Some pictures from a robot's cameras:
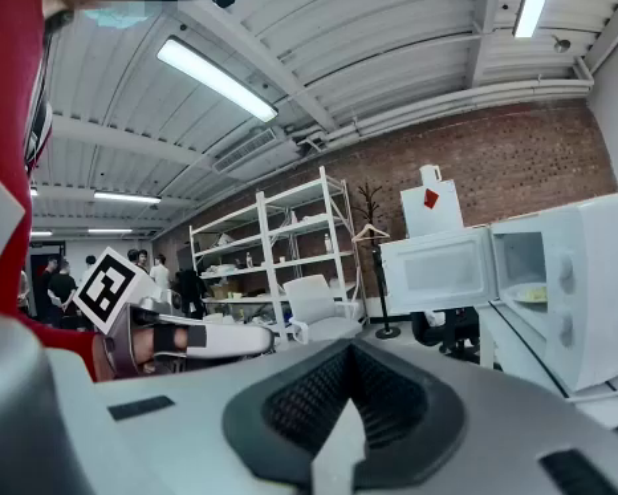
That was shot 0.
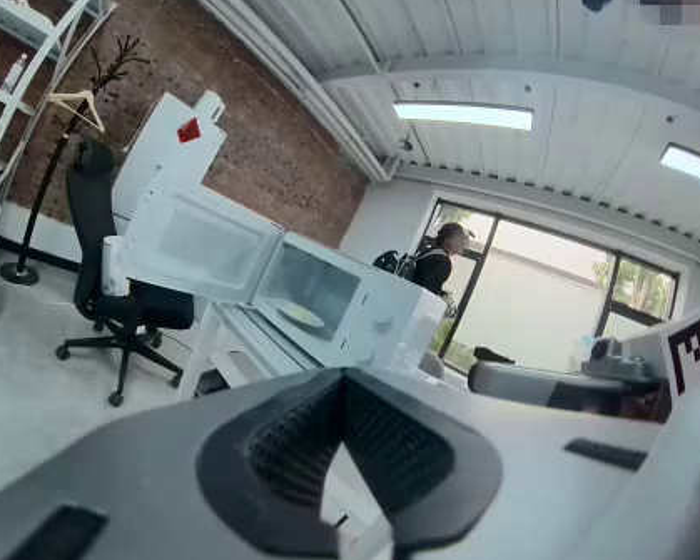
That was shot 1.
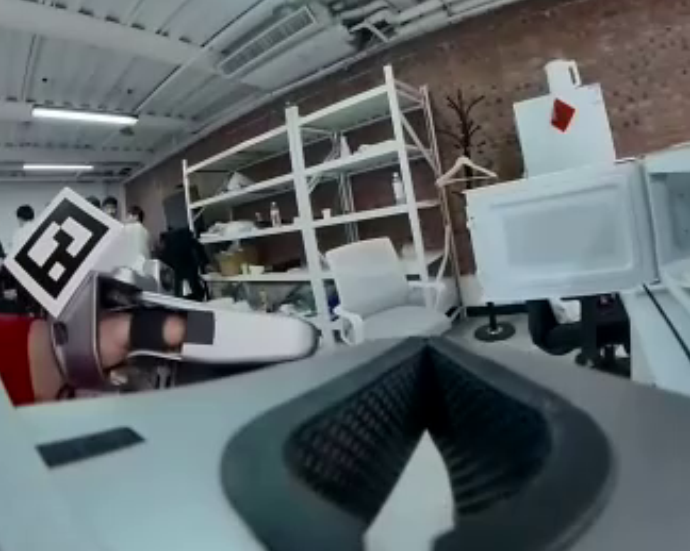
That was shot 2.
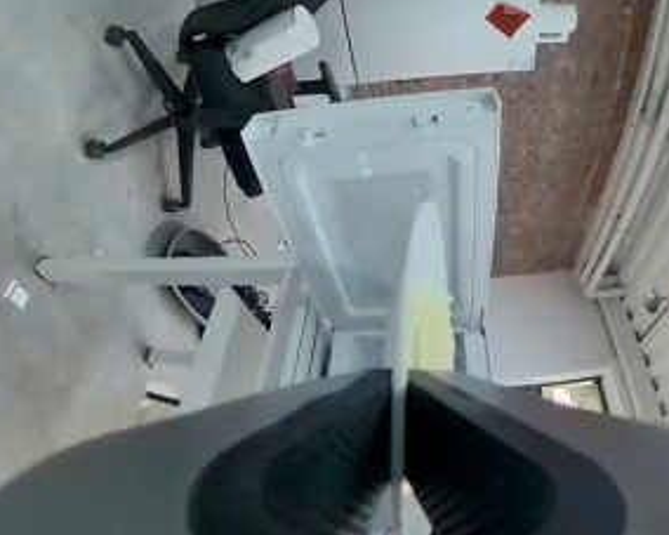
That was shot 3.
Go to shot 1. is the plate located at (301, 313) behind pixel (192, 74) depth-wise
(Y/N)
N
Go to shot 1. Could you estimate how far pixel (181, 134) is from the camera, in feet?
Pixel (181, 134) sits about 4.0 ft away.
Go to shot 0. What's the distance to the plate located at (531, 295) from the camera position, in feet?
Approximately 0.9 ft.
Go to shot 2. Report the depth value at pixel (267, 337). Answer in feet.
I'd estimate 0.6 ft.
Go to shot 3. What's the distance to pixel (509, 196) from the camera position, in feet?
Pixel (509, 196) sits about 8.4 ft away.
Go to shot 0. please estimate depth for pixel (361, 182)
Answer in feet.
It's roughly 8.1 ft from the lens.
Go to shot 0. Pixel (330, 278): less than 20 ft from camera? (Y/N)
Y
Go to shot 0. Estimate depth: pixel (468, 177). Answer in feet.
About 5.7 ft from the camera.
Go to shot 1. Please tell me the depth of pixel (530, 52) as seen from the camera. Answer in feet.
3.6 ft, roughly.
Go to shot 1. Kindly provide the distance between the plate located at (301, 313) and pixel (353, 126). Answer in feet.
Looks like 9.7 ft.
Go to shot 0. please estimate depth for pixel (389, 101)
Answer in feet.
That's 6.7 ft.
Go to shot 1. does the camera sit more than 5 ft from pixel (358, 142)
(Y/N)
Y
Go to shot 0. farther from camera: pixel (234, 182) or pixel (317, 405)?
Pixel (234, 182), it's more distant.
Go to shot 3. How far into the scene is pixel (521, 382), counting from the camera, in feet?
It's about 9.3 ft away.
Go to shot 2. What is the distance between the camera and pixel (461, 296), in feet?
It's about 7.7 ft away.
